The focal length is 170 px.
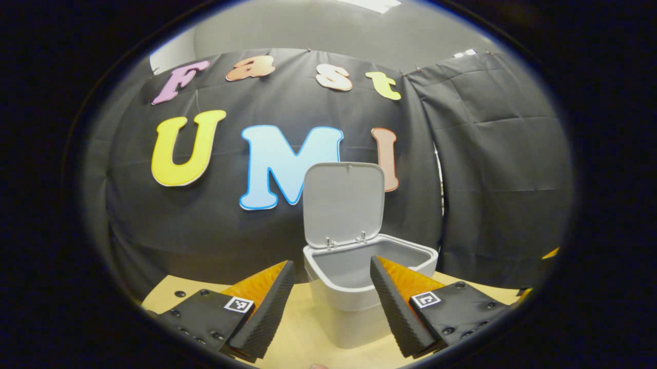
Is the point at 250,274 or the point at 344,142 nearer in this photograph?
the point at 250,274

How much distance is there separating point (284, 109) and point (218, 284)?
0.873 metres

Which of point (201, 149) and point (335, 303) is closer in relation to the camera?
point (335, 303)

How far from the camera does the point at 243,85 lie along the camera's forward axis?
526 millimetres

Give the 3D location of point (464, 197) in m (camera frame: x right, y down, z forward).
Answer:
(0.753, 0.047, 0.677)

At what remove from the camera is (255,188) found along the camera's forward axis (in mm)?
536

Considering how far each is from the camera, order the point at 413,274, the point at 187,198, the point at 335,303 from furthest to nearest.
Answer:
1. the point at 187,198
2. the point at 335,303
3. the point at 413,274

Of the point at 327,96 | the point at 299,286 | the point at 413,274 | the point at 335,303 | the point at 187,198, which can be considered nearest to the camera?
the point at 413,274

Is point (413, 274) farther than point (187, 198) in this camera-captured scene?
No

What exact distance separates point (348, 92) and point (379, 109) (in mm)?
195

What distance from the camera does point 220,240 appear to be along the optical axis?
0.481 m

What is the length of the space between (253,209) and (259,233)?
3.91 inches

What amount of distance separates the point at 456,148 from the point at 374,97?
59.3 cm

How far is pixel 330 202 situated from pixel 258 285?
28.8 centimetres

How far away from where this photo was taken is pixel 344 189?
0.381 m

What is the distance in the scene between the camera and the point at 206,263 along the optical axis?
448 millimetres

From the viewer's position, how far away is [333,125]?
661 millimetres

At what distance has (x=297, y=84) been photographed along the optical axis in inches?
23.99

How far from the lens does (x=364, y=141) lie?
2.328 feet

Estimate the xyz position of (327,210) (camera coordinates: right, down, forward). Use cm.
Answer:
(-0.2, 5.5, 36.7)

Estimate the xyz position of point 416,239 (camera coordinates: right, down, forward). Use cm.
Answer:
(50.5, 32.4, 80.0)

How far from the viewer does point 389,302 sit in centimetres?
7.4

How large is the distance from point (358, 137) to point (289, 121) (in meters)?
0.313
